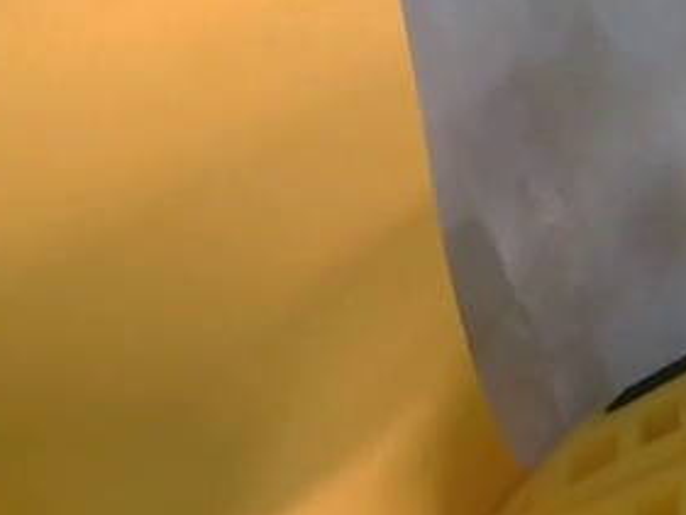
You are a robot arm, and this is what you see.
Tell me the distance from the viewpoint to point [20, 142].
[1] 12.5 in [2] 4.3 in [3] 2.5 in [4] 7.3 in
[2] 4.3 in
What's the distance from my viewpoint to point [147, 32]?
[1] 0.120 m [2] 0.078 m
[1] 0.120 m
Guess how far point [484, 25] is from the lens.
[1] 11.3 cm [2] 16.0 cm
[2] 16.0 cm
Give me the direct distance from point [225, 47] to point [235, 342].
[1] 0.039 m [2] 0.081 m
[1] 0.039 m
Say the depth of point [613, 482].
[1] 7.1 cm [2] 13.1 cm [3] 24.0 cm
[2] 13.1 cm
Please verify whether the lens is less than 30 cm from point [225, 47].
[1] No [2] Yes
[2] Yes
